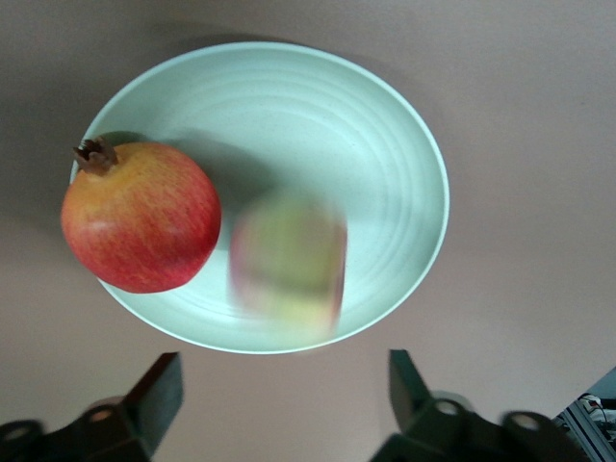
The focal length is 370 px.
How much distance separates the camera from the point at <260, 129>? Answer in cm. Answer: Roughly 20.9 centimetres from the viewpoint.
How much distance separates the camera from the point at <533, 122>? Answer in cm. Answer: Close to 22.3 centimetres.
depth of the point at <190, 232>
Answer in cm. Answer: 19.0 centimetres or so.
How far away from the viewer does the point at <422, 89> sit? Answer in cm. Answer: Around 20.6 centimetres.
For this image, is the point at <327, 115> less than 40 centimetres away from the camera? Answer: yes
